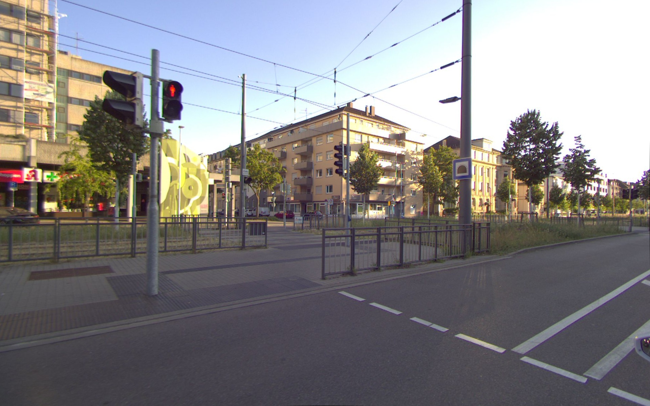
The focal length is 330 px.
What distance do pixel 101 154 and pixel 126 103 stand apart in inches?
495

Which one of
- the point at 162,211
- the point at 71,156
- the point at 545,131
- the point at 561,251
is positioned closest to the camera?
the point at 561,251

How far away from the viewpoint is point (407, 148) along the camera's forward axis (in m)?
61.9

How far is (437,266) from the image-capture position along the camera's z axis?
26.6 feet

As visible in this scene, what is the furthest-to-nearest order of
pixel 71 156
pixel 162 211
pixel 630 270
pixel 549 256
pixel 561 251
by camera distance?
1. pixel 162 211
2. pixel 71 156
3. pixel 561 251
4. pixel 549 256
5. pixel 630 270

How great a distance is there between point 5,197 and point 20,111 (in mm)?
10953

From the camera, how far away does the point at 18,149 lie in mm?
26834

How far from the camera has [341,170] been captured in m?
11.7

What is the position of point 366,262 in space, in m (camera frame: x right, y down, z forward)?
(0.98, 1.38, 8.39)

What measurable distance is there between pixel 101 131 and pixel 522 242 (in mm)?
18099

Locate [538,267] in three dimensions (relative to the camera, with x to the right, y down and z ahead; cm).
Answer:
(523, 148, 827)

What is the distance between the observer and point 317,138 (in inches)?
2303

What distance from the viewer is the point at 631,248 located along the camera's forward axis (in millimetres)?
12975

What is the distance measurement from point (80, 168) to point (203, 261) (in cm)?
2310

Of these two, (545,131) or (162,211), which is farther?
(162,211)

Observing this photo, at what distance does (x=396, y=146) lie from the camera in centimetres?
5978

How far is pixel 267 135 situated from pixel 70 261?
69.7m

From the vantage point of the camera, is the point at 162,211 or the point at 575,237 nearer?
the point at 575,237

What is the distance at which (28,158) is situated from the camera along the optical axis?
2718 centimetres

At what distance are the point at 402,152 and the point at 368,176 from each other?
1444 inches

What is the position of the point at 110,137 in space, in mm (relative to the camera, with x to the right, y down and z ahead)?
(-9740, -2916, 14942)

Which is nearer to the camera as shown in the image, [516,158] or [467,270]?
[467,270]

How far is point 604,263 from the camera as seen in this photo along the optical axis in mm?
9247
